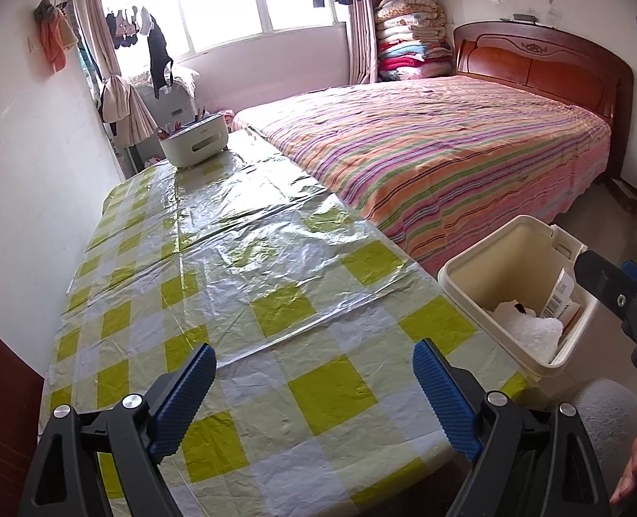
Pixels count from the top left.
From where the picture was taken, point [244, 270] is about 13 inches away.
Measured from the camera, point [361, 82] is 97 inches away.
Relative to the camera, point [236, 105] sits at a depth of 90 inches.
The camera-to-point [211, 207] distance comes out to 19 inches.
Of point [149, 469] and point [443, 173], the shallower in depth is point [149, 469].
